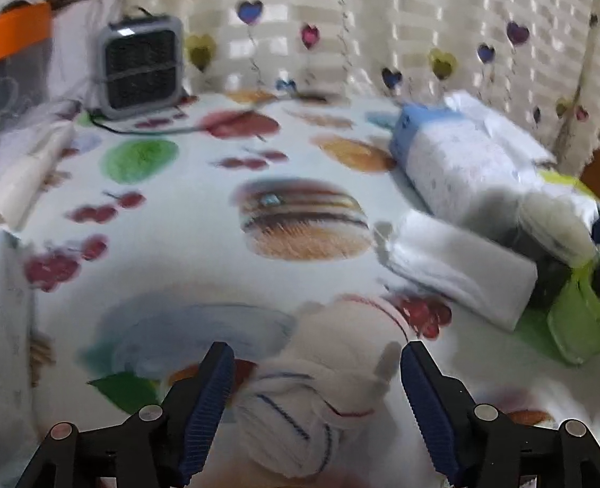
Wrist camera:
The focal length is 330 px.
Estimate depth: the point at (67, 306).
6.3 inches
Estimate depth: the point at (397, 136).
11.9 inches
Estimate depth: the point at (512, 287).
6.8 inches
Estimate depth: the point at (143, 357).
5.8 inches
Estimate depth: the point at (533, 256).
6.9 inches
Estimate depth: the point at (392, 430).
5.1 inches
Let me know the depth of the point at (284, 230).
8.9 inches
How far apart, point to point, are the point at (512, 287) and the point at (284, 230)?
6.2 inches
